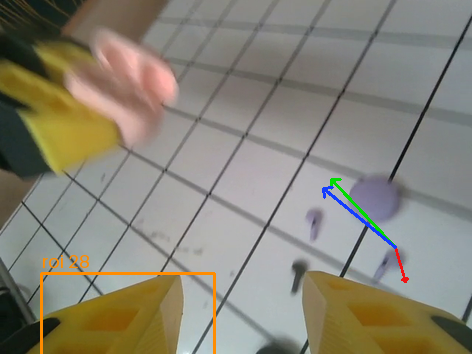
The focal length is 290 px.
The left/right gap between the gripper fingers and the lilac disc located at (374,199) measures five inches right.
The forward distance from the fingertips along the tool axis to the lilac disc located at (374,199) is seven inches.
